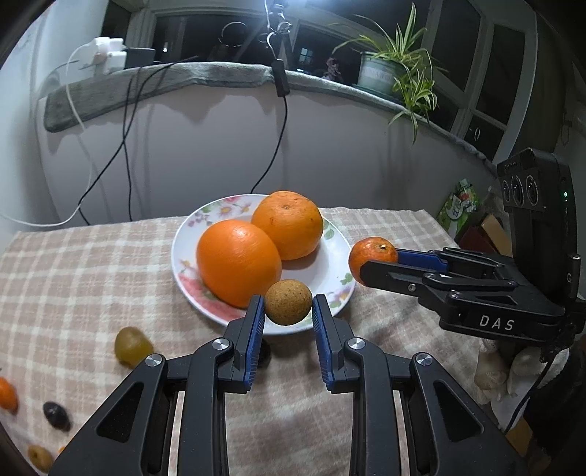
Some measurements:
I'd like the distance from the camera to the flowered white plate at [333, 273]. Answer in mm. 218 millimetres
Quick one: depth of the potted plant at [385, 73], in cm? 38.0 centimetres
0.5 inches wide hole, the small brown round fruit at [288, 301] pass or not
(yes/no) no
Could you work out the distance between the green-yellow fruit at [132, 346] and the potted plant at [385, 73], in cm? 63.4 centimetres
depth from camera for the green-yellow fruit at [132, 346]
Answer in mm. 118 millimetres
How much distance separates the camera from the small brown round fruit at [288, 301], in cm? 11.0 centimetres
